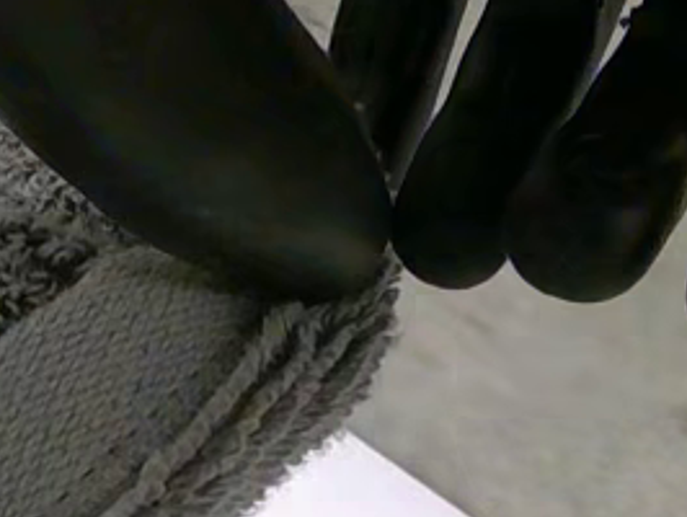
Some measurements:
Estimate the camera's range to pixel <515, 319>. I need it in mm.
It's about 505 millimeters away.

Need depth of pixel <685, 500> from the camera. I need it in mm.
It's roughly 480 millimeters from the lens.

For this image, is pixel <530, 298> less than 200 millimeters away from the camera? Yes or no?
No.

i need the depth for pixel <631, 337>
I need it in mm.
About 486 millimeters from the camera.

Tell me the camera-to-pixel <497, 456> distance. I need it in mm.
It's roughly 510 millimeters from the lens.

